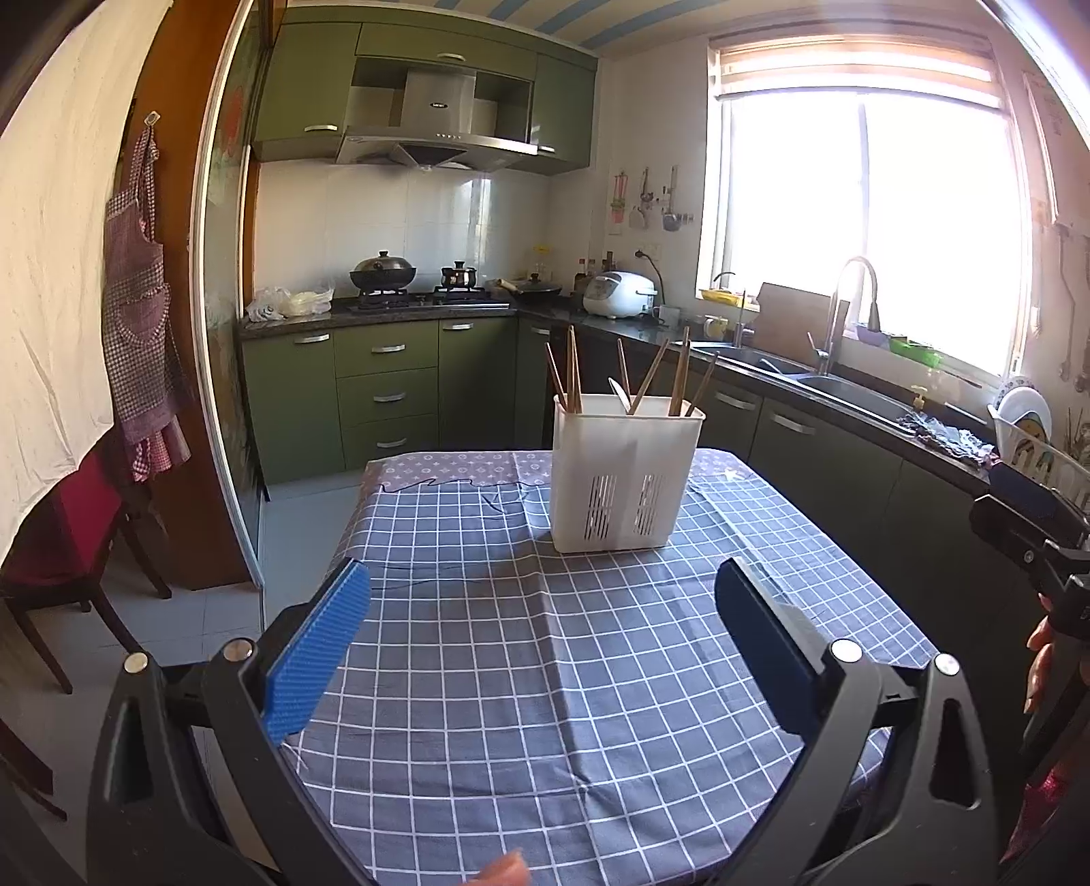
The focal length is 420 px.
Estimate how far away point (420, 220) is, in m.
2.003
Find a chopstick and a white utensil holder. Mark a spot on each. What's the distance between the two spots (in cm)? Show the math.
Chopstick: at (637, 404), depth ≈ 40.3 cm
White utensil holder: at (618, 469), depth ≈ 39.7 cm
Offset across the image ≈ 6.6 cm
Depth offset = 40.3 - 39.7 = 0.6 cm
Straight-line distance = √(offset across the image² + depth offset²) = √(6.6² + 0.6²) = 6.6 cm
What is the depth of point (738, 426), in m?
1.041
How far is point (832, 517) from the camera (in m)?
0.823
